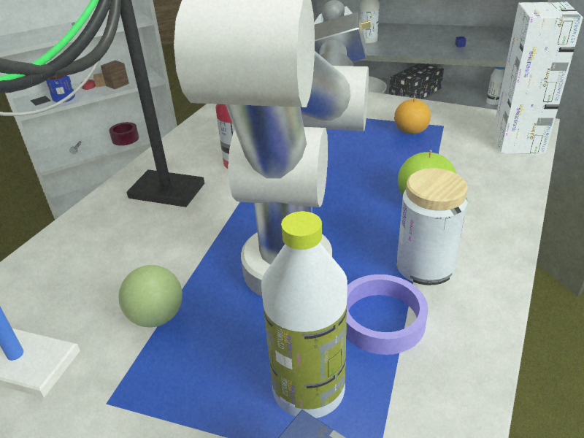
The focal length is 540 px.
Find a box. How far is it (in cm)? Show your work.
Location: (535, 75)
Endpoints: (504, 71), (564, 83)
Apparent size = sqrt((564 - 504)^2 + (83 - 71)^2) = 61 px
True size: about 8.8 cm
Depth = focal length * true size / apparent size = 540 * 8.8 / 61 = 77.9 cm
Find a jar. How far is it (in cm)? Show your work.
Location: (431, 225)
Endpoints: (420, 283), (440, 169)
Apparent size = sqrt((440 - 420)^2 + (283 - 169)^2) = 116 px
True size: about 13.1 cm
Depth = focal length * true size / apparent size = 540 * 13.1 / 116 = 61.0 cm
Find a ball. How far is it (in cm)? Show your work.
Location: (150, 296)
Endpoints: (118, 296), (182, 296)
Apparent size = 182 - 118 = 64 px
True size: about 6.5 cm
Depth = focal length * true size / apparent size = 540 * 6.5 / 64 = 54.8 cm
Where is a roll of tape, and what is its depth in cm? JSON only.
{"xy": [386, 339], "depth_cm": 53.4}
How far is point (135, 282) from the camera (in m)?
0.555
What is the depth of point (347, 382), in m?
0.523
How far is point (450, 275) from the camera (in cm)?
61.8
